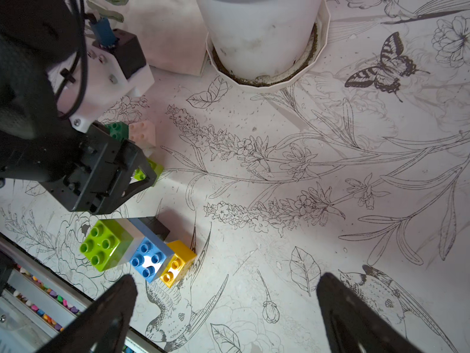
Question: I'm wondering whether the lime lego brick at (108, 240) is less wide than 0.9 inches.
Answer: No.

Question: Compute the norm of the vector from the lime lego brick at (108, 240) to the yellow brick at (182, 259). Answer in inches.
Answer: 3.2

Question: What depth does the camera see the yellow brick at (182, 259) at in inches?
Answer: 8.9

